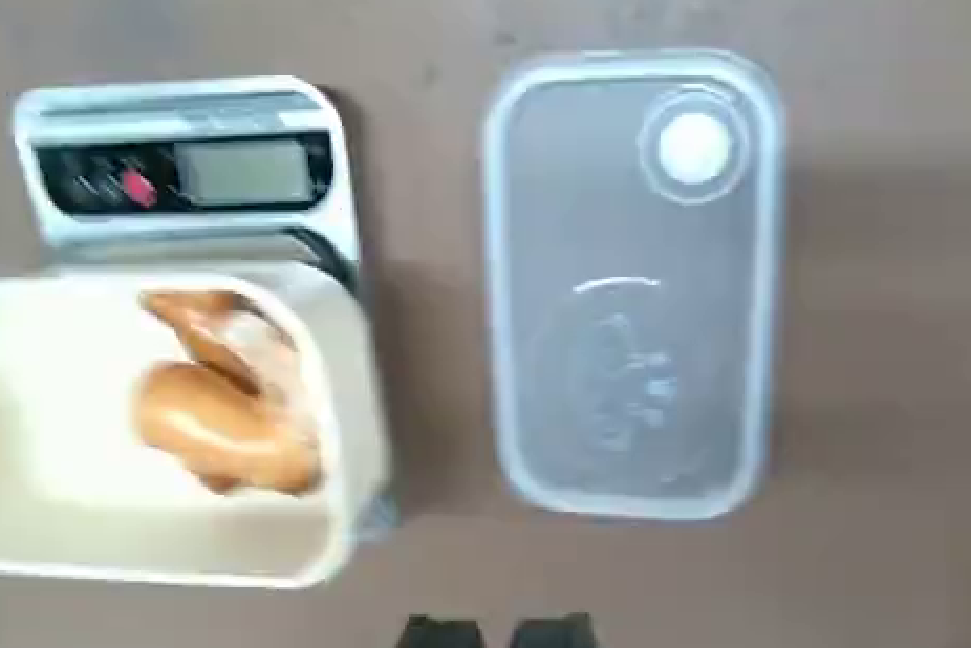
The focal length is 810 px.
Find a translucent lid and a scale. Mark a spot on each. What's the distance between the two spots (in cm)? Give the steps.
Translucent lid: pixel (630, 164), depth: about 31.3 cm
Scale: pixel (191, 173), depth: about 33.2 cm
Offset in the image plane: about 17.8 cm
Depth offset = 33.2 - 31.3 = 1.9 cm
Straight-line distance = sqrt(offset in the image plane^2 + depth offset^2) = sqrt(17.8^2 + 1.9^2) = 17.9 cm
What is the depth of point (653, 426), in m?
0.352
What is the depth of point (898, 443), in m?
0.334
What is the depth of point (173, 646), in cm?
46.3
